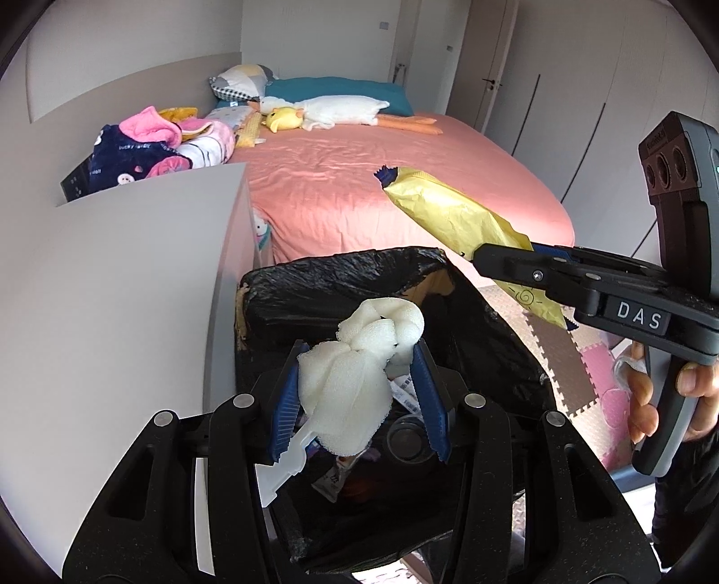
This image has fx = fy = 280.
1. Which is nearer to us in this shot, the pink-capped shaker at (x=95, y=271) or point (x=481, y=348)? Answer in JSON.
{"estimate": null}
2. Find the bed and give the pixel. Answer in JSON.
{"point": [352, 183]}
